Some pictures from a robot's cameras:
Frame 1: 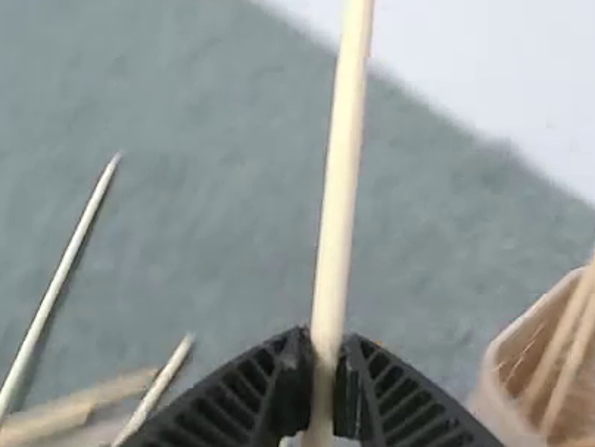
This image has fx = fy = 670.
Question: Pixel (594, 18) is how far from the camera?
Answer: 39.7 centimetres

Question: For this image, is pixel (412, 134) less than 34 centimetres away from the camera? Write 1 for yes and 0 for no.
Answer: 0

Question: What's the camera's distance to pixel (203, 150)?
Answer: 49.7 centimetres

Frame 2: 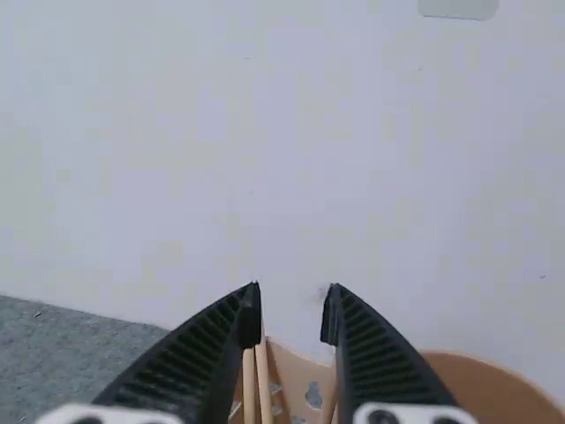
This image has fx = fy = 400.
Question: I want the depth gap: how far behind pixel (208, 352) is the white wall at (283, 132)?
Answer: 26.0 centimetres

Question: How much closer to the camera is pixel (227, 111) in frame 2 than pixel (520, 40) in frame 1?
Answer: 8.9 centimetres

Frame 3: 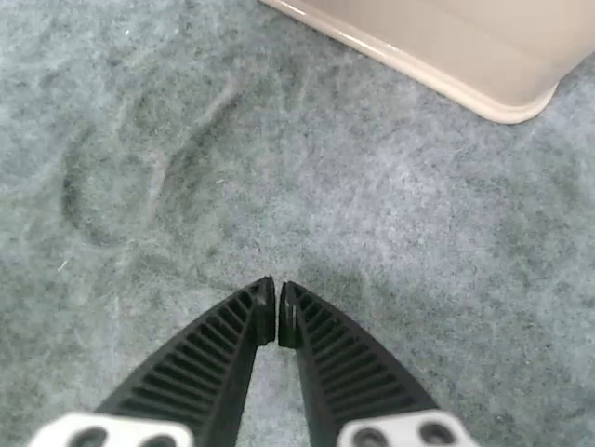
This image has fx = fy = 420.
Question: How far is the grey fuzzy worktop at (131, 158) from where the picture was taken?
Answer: 16.3 centimetres

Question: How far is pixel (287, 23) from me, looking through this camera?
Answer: 17.4 centimetres

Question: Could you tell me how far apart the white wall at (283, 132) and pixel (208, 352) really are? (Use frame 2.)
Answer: 27.9 centimetres

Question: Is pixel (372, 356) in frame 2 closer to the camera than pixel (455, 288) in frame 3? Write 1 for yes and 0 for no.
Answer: 1

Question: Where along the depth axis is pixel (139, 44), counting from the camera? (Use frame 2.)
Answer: 34.7 centimetres

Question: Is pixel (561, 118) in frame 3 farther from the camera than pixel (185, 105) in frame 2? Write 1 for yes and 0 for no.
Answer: 0

